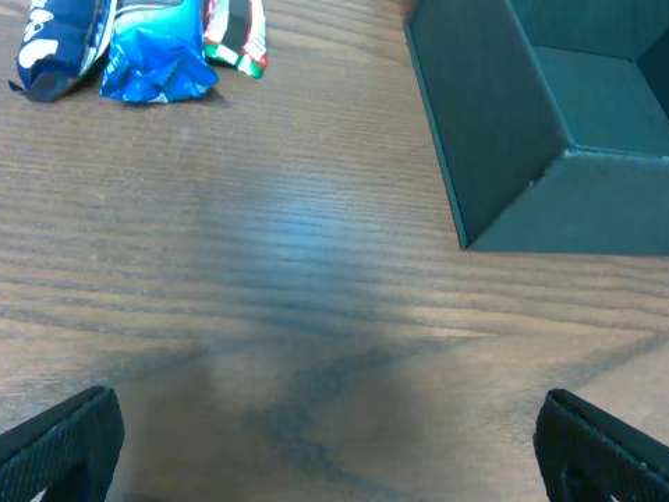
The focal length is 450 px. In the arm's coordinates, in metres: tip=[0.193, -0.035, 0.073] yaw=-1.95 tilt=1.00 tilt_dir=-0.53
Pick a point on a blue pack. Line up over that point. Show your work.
Blue pack: pixel (66, 39)
Where the gripper would land: (271, 455)
Offset right in the picture ~ -0.109 m
Offset up in the picture ~ 0.169 m
Picture right, in the arm's axes = (cos(yaw), sin(yaw)) = (cos(-1.95), sin(-1.95)) = (-0.370, -0.929)
Picture up, in the arm's axes = (-sin(yaw), cos(yaw)) = (0.929, -0.370)
Move = offset right * picture right + offset up * picture up = -0.109 * (-0.370, -0.929) + 0.169 * (0.929, -0.370) = (0.197, 0.039) m
Target = tip + move = (0.193, -0.035) + (0.197, 0.039) = (0.390, 0.004) m
Length of the move = sqrt(0.197**2 + 0.039**2) = 0.201 m
Lined up to begin with (within 0.02 m)? 0.201 >= 0.02, so no
